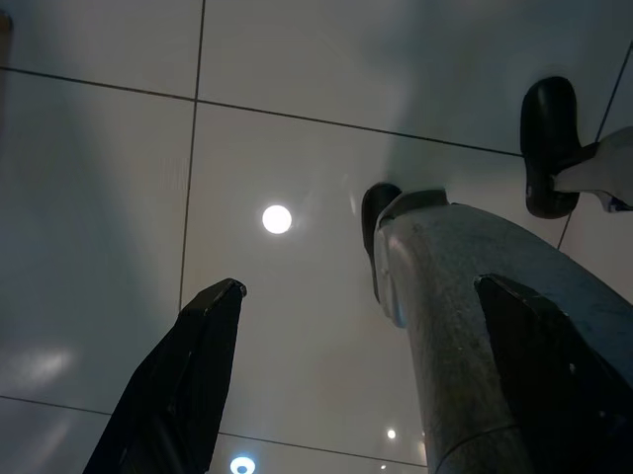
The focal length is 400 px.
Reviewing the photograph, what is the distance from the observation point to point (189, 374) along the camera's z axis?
0.075 meters

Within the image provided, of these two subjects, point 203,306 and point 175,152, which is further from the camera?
point 175,152

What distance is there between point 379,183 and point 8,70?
21.87 inches

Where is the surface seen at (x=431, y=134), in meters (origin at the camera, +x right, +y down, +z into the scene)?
(0.156, -0.138, 0.566)

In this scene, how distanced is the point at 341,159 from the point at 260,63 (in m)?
0.174

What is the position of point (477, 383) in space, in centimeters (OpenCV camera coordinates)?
(4.4, 4.3, 11.2)

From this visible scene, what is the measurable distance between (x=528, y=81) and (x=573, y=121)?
82 millimetres

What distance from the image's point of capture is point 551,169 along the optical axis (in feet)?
1.738

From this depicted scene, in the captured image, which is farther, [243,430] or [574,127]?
[243,430]

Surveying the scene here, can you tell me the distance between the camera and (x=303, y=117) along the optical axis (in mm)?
569

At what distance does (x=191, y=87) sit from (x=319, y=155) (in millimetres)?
207

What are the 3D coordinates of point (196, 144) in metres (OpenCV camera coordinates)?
(-0.183, -0.130, 0.590)

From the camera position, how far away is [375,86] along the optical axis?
0.555 meters

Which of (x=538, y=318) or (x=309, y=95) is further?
(x=309, y=95)

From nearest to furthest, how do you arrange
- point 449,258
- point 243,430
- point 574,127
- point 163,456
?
1. point 163,456
2. point 449,258
3. point 574,127
4. point 243,430

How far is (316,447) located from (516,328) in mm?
779

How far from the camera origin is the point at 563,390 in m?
0.074

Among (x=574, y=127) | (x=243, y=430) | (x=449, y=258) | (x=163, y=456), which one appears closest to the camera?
(x=163, y=456)

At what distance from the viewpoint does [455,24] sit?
0.528 meters

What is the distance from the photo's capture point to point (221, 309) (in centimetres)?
9.4

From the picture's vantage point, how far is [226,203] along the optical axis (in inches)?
24.11

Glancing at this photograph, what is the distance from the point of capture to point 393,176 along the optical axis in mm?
588

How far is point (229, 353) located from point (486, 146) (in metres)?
0.560
